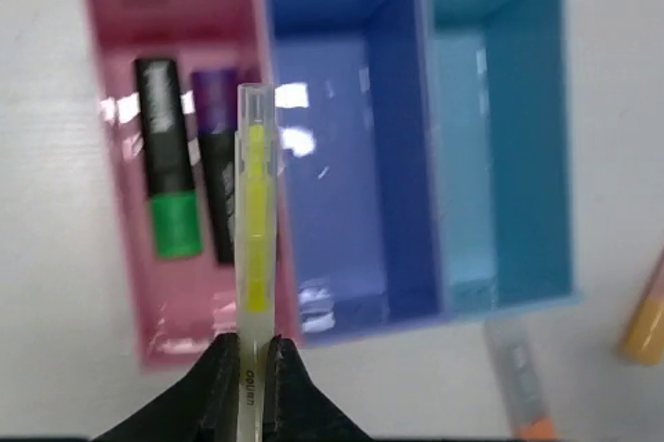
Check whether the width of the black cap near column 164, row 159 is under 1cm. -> No
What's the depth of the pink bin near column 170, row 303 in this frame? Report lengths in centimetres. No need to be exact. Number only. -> 31
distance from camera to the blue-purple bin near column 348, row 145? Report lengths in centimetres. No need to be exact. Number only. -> 32
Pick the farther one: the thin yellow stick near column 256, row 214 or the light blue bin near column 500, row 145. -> light blue bin
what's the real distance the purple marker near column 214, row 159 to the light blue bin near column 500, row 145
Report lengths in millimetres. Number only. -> 171
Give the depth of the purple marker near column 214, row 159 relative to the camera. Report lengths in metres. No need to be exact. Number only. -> 0.29
